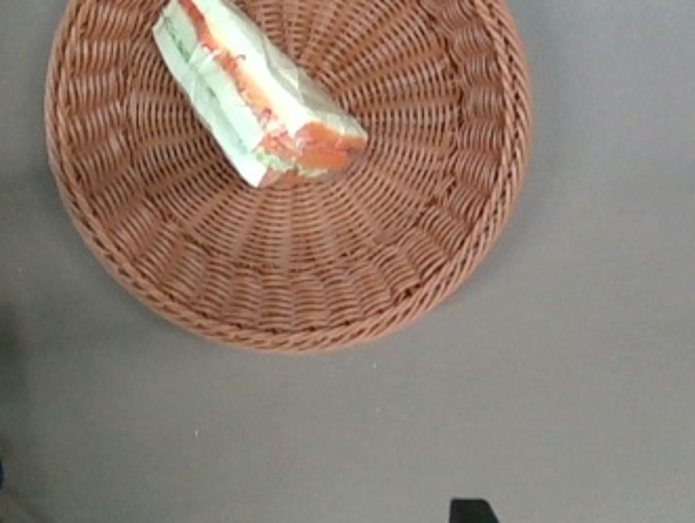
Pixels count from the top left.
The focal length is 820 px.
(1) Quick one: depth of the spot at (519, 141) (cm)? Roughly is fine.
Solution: 48 centimetres
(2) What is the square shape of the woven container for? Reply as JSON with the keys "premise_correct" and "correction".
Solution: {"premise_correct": false, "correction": "The woven container is round, not square."}
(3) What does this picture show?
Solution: A wrapped sandwich lies in a round brown woven basket on a plain grey surface, with a small black object at the bottom edge of the view.
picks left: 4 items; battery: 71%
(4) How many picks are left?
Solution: 4 items
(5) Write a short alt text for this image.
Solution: Sandwich in a wicker basket on a grey surface, seen from above.
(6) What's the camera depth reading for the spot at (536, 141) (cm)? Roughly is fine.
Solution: 54 centimetres
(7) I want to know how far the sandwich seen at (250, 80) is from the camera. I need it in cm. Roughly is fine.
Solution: 43 centimetres
